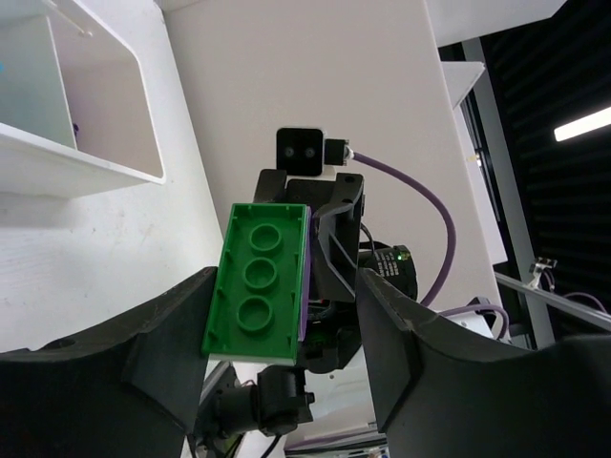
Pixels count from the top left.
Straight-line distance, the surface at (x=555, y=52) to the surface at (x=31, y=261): 3455 millimetres.
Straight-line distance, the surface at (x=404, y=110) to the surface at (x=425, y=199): 193 millimetres.
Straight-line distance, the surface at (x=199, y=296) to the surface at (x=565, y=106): 3402 millimetres.
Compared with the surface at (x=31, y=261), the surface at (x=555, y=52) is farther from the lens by 2422 millimetres.
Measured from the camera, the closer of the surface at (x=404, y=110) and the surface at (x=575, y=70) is the surface at (x=404, y=110).
